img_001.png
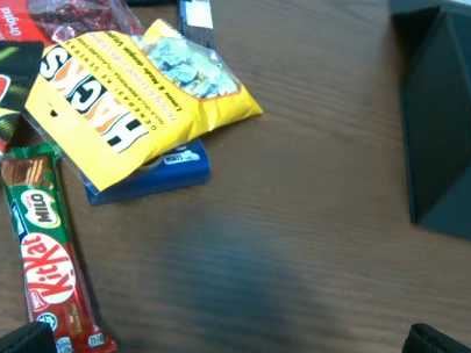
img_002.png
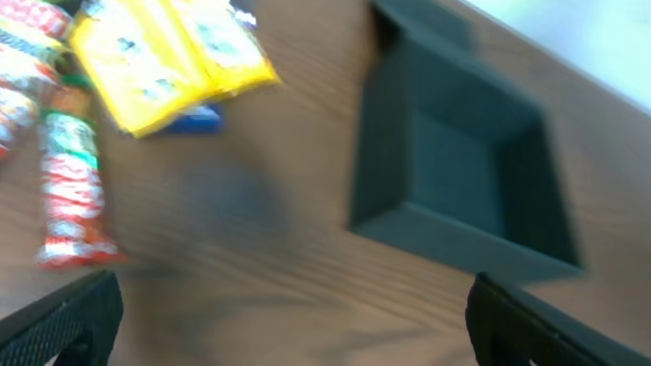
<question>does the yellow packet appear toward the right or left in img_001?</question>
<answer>Left</answer>
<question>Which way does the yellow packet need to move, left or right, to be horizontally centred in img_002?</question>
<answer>Right</answer>
